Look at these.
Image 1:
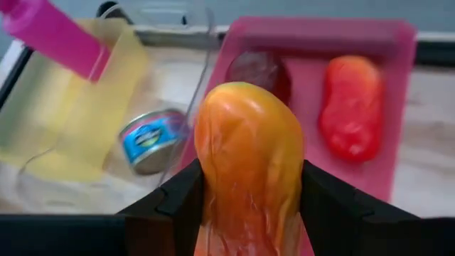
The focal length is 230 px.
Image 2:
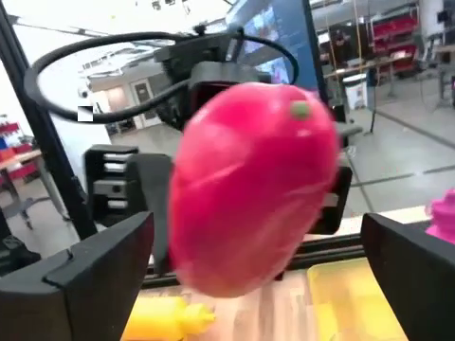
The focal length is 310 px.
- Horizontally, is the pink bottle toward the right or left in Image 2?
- Right
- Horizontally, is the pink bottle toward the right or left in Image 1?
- Left
